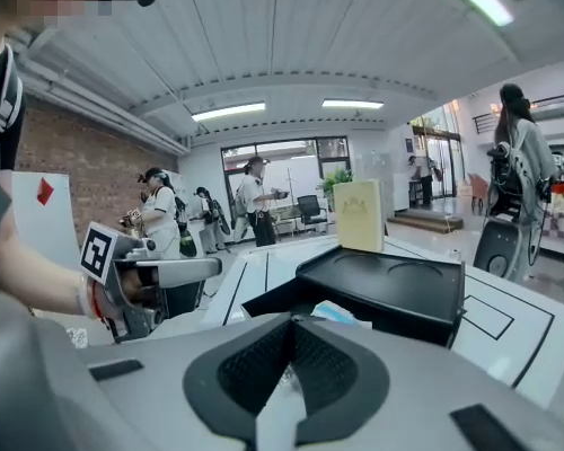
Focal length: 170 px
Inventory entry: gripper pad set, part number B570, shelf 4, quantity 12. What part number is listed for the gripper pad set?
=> The part number listed for the gripper pad set is B570.
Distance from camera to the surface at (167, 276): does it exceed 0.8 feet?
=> No
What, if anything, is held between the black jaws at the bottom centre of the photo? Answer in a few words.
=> A pale, whitish strip-like object, possibly part of the gripper
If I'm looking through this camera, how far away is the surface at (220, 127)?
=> 12.6 feet
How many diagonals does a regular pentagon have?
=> A regular pentagon has five diagonals.
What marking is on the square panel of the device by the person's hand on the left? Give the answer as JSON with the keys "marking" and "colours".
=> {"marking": "a blocky square fiducial-style marker", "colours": ["black", "white"]}
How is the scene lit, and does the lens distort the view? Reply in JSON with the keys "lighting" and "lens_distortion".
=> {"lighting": "bright, from ceiling strip lights and windows", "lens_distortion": true}
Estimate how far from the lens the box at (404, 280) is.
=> 0.7 feet
